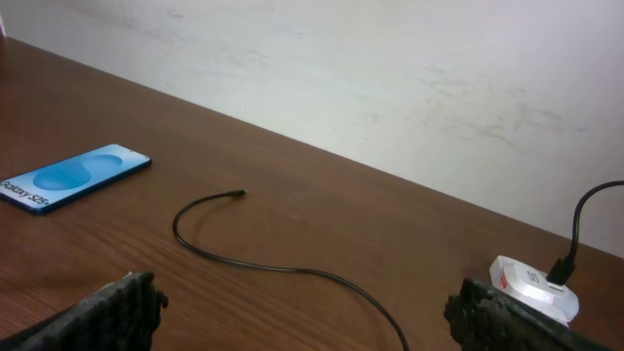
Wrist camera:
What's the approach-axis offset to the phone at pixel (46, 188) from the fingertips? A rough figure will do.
24 centimeters ahead.
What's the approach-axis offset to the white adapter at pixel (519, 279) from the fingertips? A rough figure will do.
18 centimeters ahead.
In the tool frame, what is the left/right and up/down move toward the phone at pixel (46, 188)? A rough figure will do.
Aligning the claw with the phone at pixel (46, 188) in the gripper frame takes 30 centimeters to the left and 9 centimeters down.
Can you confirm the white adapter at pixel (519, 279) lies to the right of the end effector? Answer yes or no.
yes
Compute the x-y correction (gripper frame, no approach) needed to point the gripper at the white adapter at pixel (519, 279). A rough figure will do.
Go 22 centimeters to the right and 17 centimeters down.
